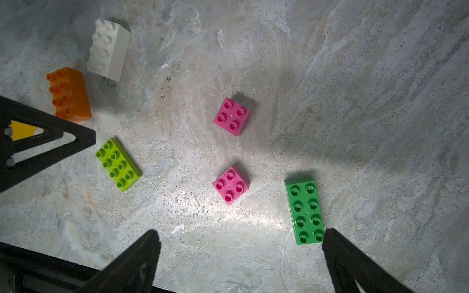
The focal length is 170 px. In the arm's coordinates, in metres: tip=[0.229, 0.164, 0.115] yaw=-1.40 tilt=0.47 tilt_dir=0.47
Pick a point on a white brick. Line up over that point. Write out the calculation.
White brick: at (111, 37)
Going straight down, the gripper lands at: (252, 186)
Error right in the image ~ -0.176 m
Error up in the image ~ 0.171 m
Image right, in the arm's axes = (cos(yaw), sin(yaw)) = (cos(-1.40), sin(-1.40)) = (0.170, -0.985)
Image up, in the arm's axes = (-sin(yaw), cos(yaw)) = (0.985, 0.170)
Move = error right * image right + error up * image up = -0.176 * (0.170, -0.985) + 0.171 * (0.985, 0.170) = (0.139, 0.202) m
Target = tip + move = (0.229, 0.164) + (0.139, 0.202) = (0.368, 0.366) m
Distance to move = sqrt(0.139**2 + 0.202**2) = 0.245 m
Lined up already (within 0.02 m)? 0.245 >= 0.02, so no
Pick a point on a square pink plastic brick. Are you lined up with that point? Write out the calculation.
Square pink plastic brick: at (232, 183)
Going straight down, the gripper lands at: (252, 186)
Error right in the image ~ -0.022 m
Error up in the image ~ 0.007 m
Image right, in the arm's axes = (cos(yaw), sin(yaw)) = (cos(-1.40), sin(-1.40)) = (0.170, -0.985)
Image up, in the arm's axes = (-sin(yaw), cos(yaw)) = (0.985, 0.170)
Move = error right * image right + error up * image up = -0.022 * (0.170, -0.985) + 0.007 * (0.985, 0.170) = (0.003, 0.023) m
Target = tip + move = (0.229, 0.164) + (0.003, 0.023) = (0.232, 0.187) m
Distance to move = sqrt(0.003**2 + 0.023**2) = 0.023 m
Lined up (within 0.02 m)? 0.023 >= 0.02, so no
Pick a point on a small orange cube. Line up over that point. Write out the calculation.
Small orange cube: at (67, 89)
Going straight down, the gripper lands at: (252, 186)
Error right in the image ~ -0.243 m
Error up in the image ~ 0.113 m
Image right, in the arm's axes = (cos(yaw), sin(yaw)) = (cos(-1.40), sin(-1.40)) = (0.170, -0.985)
Image up, in the arm's axes = (-sin(yaw), cos(yaw)) = (0.985, 0.170)
Move = error right * image right + error up * image up = -0.243 * (0.170, -0.985) + 0.113 * (0.985, 0.170) = (0.070, 0.259) m
Target = tip + move = (0.229, 0.164) + (0.070, 0.259) = (0.299, 0.423) m
Distance to move = sqrt(0.070**2 + 0.259**2) = 0.268 m
Lined up already (within 0.02 m)? 0.268 >= 0.02, so no
